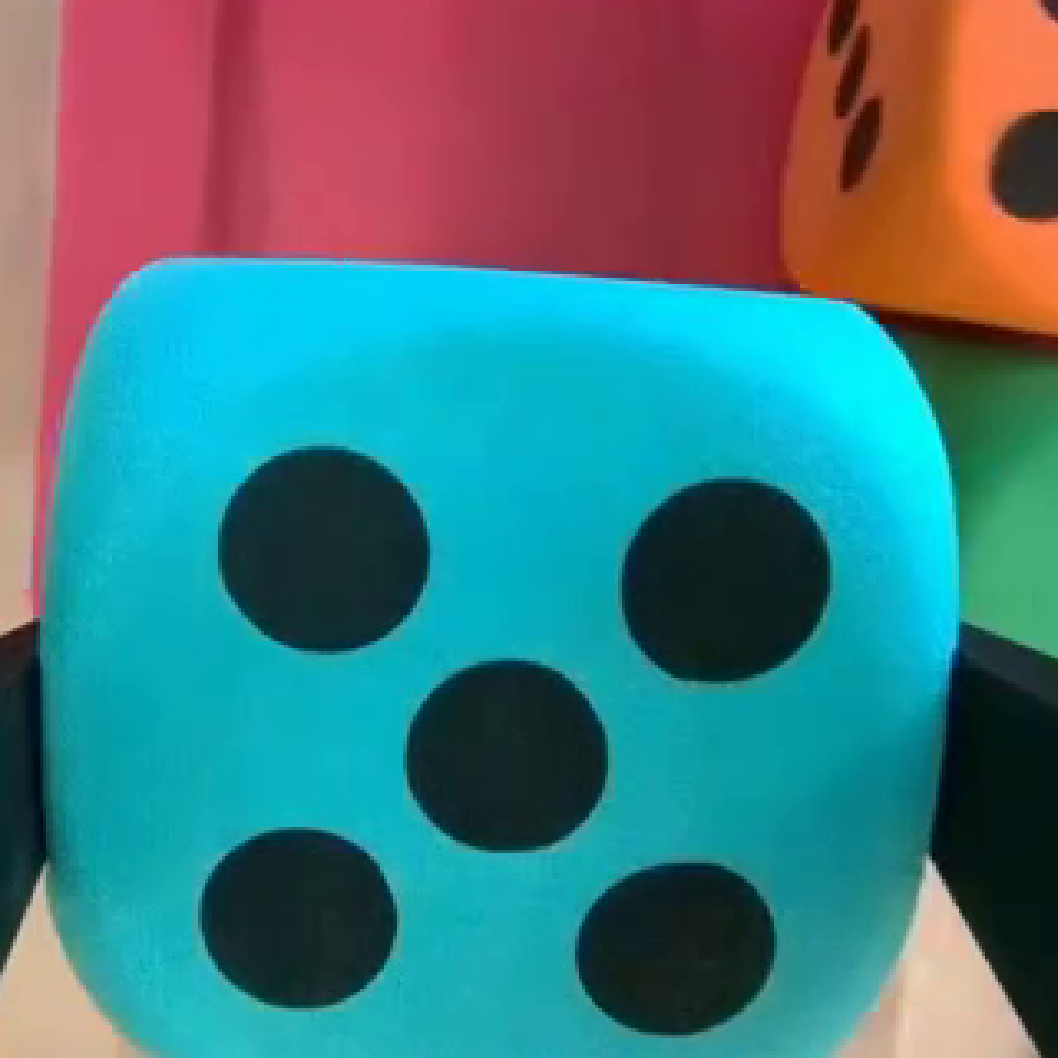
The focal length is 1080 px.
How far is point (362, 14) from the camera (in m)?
0.251
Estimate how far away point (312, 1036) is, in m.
0.093
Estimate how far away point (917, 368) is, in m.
0.199
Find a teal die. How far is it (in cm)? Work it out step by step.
Pixel: (504, 583)
Edge pixels: (44, 676), (947, 676)
Size in the image = 947 - 44 = 903 px
True size: about 7.6 cm
Depth = focal length * true size / size in the image = 1080 * 7.6 / 903 = 9.1 cm
